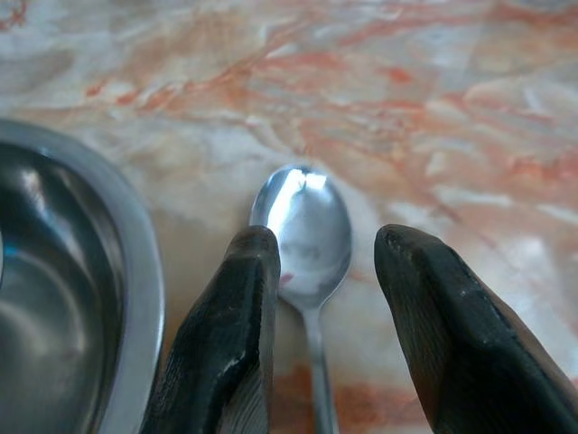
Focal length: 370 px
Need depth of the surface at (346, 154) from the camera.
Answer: 18.8 cm.
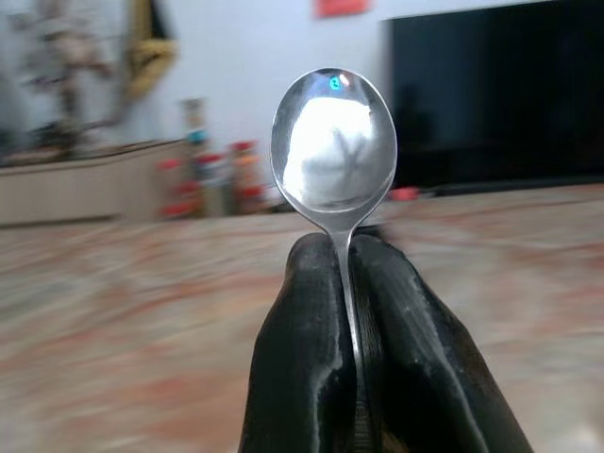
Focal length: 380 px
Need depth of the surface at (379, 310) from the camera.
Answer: 6.8 cm.
